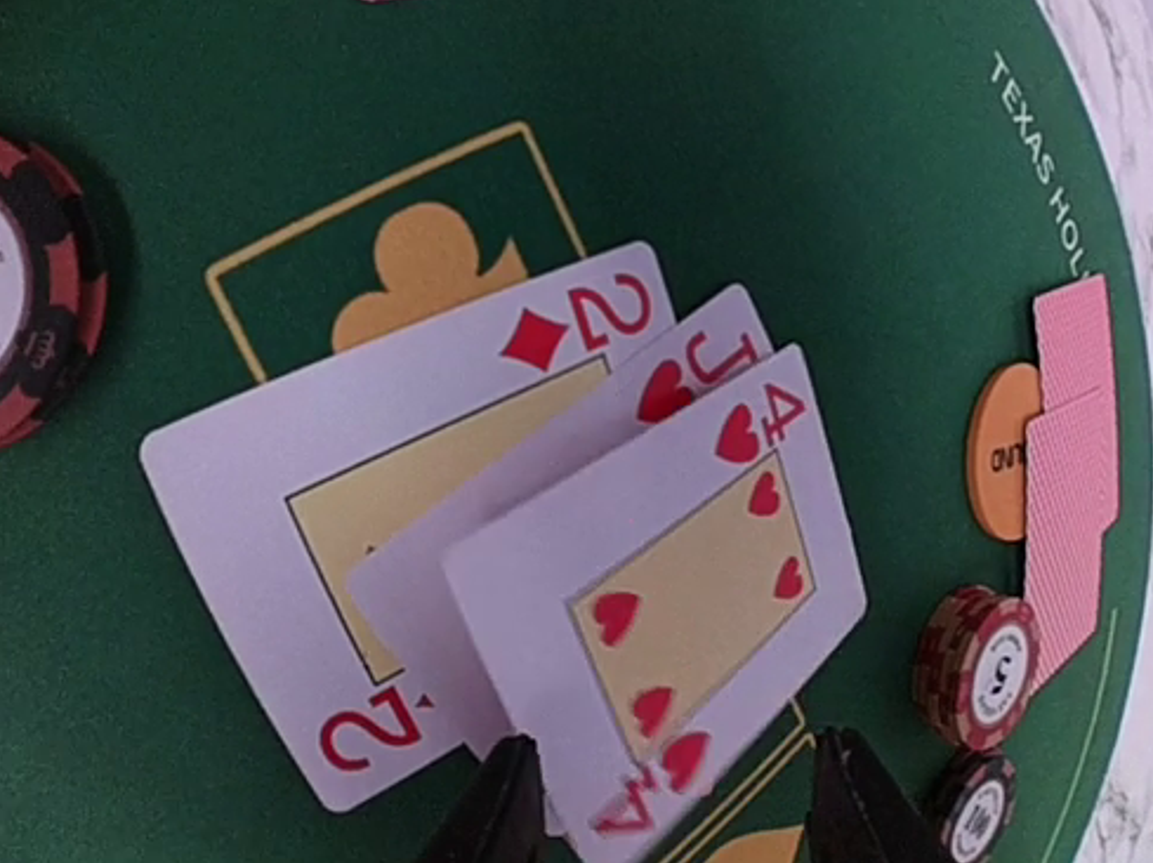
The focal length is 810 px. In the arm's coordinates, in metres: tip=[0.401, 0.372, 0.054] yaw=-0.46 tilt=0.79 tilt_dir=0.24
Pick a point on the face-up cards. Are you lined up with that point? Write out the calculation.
Face-up cards: at (621, 534)
Going straight down, the gripper lands at: (553, 699)
Offset right in the image ~ 0.013 m
Offset up in the image ~ 0.025 m
Image right, in the arm's axes = (cos(yaw), sin(yaw)) = (cos(-0.46), sin(-0.46)) = (0.896, -0.444)
Image up, in the arm's axes = (-sin(yaw), cos(yaw)) = (0.444, 0.896)
Move = offset right * image right + offset up * image up = 0.013 * (0.896, -0.444) + 0.025 * (0.444, 0.896) = (0.023, 0.017) m
New position = tip + move = (0.401, 0.372) + (0.023, 0.017) = (0.424, 0.389) m
Distance to move = sqrt(0.023**2 + 0.017**2) = 0.029 m
Lined up (within 0.02 m)? 0.029 >= 0.02, so no
